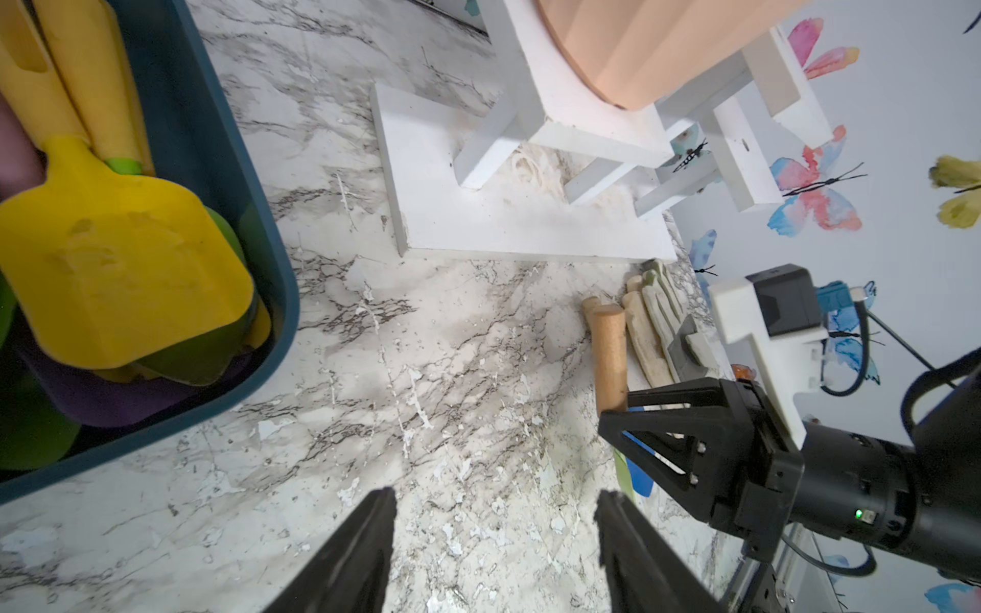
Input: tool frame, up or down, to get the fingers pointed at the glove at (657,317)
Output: Move the gripper down.
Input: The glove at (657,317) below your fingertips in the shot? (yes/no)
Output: No.
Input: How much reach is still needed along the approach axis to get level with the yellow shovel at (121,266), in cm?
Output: Still 8.6cm.
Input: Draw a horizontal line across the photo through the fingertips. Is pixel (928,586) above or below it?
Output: Pixel (928,586) appears below the fingertips in the photo.
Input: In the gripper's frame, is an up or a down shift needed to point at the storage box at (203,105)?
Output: It's up.
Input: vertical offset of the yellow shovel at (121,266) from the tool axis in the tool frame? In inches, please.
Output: You'd move 1.4in up.
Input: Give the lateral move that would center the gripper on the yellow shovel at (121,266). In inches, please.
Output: 6.7in left or so.
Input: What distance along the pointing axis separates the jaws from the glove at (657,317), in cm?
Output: 34.6cm from the fingertips.
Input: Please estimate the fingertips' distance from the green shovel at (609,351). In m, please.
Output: I estimate 0.152m.
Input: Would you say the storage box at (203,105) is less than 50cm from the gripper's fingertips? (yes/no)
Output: Yes.
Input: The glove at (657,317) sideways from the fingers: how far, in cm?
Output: 21.8cm right, approximately.
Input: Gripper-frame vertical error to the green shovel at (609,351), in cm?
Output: Move 3.5cm down.
